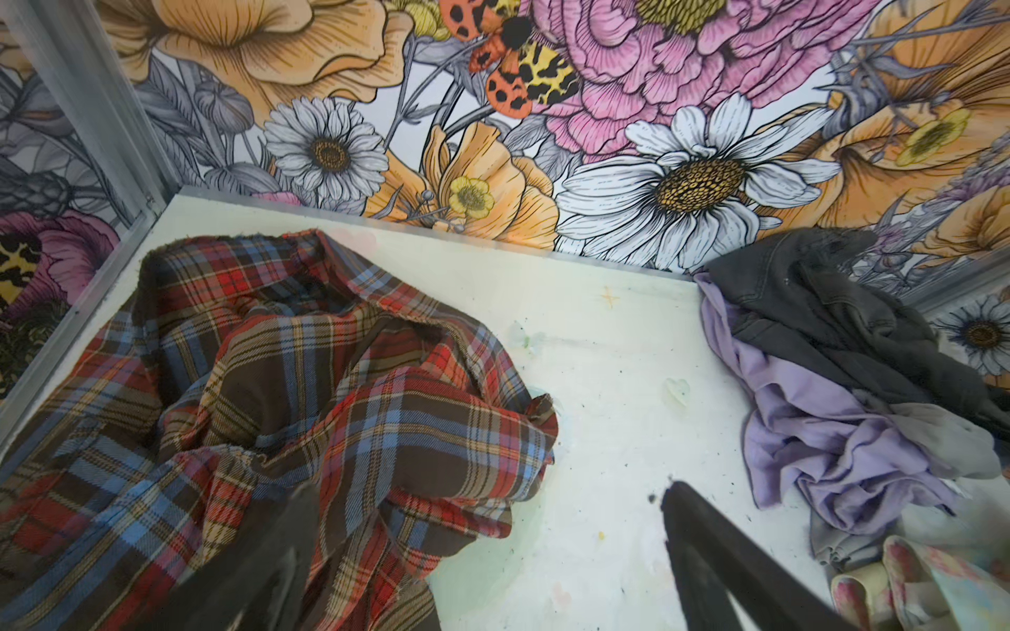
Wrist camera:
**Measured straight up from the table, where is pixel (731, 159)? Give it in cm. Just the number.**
16.5

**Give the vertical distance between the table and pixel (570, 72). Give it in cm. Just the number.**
19.9

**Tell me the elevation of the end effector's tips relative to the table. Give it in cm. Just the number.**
22.9

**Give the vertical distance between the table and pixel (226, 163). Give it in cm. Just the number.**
1.9

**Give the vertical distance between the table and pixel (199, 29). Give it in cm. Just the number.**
15.0

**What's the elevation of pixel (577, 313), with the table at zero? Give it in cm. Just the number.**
0.0

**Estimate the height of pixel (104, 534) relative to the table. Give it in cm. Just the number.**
10.5

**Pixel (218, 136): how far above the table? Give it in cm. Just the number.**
5.3

